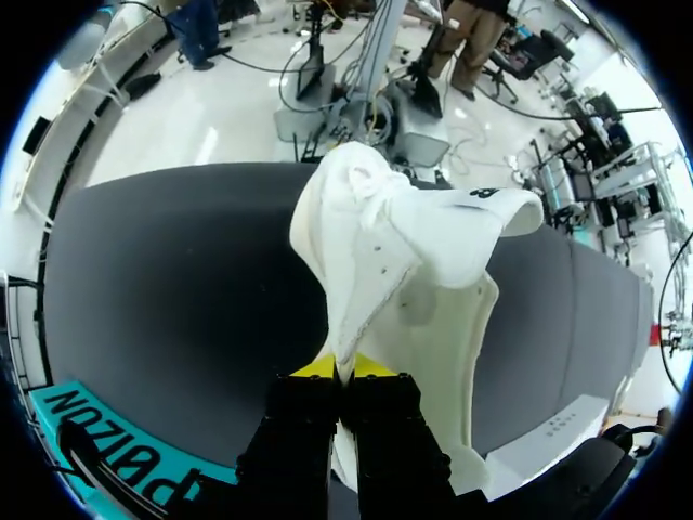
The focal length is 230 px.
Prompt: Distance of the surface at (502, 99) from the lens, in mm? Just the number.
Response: 1467

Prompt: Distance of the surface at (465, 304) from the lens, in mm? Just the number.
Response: 152

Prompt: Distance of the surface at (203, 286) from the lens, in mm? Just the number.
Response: 219

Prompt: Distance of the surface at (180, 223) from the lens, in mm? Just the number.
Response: 227

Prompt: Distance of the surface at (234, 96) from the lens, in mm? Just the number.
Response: 1181

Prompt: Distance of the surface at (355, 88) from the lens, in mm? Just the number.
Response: 762

